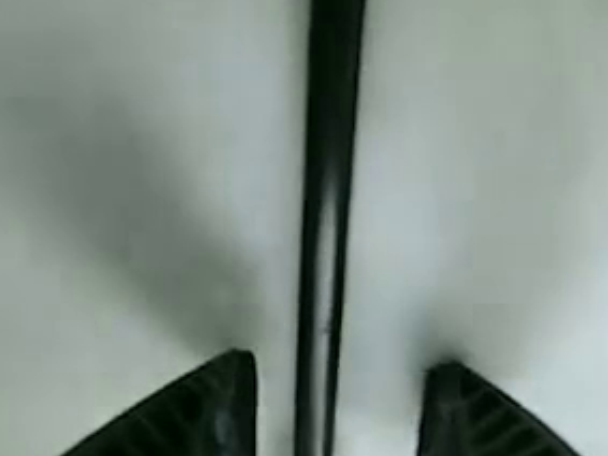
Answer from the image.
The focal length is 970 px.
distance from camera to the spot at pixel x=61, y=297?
Looks like 116 mm.
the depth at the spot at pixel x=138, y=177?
Estimated at 104 mm.
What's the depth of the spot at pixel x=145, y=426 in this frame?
Somewhere near 109 mm.
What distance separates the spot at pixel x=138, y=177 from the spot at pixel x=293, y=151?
Around 17 mm, point to point.
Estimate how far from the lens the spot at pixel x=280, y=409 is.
About 122 mm.
